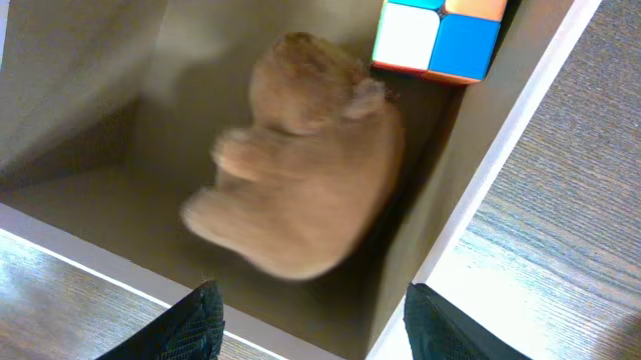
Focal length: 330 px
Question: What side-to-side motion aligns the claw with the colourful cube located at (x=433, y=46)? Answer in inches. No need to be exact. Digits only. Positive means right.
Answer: +2

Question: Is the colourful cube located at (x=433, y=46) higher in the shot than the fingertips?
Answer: Yes

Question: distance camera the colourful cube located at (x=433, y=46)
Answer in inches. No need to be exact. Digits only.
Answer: 6

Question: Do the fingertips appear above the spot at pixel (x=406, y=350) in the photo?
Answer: Yes

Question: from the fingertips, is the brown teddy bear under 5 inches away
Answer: Yes

